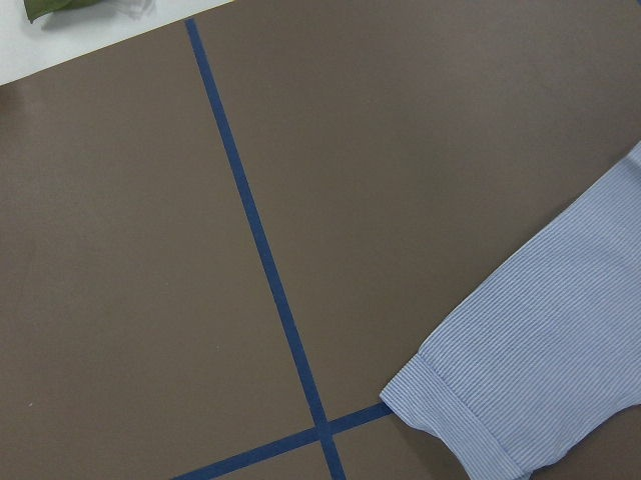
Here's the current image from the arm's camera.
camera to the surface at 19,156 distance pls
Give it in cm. ~44.6 centimeters
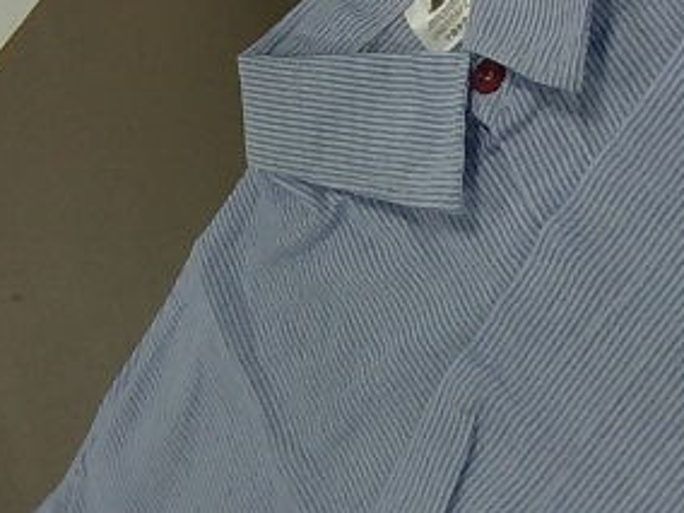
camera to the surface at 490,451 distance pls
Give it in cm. ~35.0 centimeters
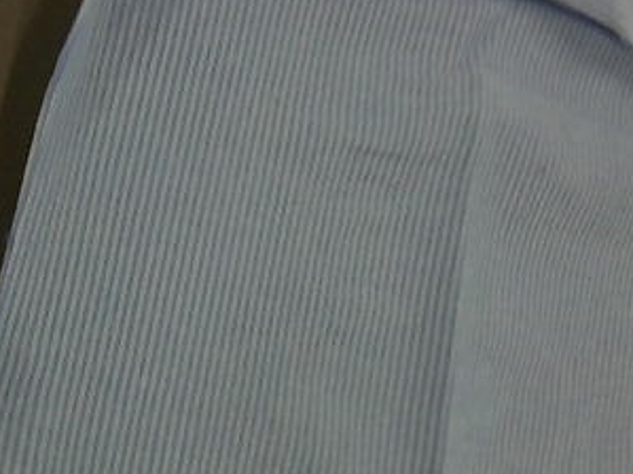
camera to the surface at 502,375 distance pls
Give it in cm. ~29.5 centimeters
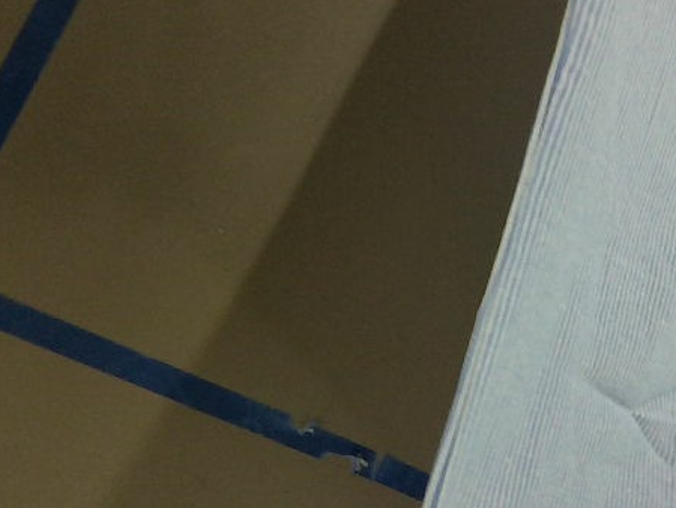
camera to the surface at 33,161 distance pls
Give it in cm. ~20.8 centimeters
